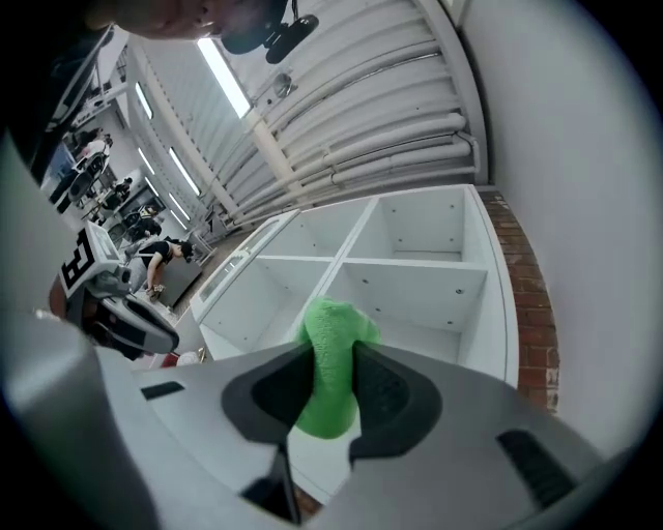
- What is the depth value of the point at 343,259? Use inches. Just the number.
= 13.1
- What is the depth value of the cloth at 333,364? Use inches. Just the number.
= 3.7
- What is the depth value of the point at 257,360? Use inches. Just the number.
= 2.7
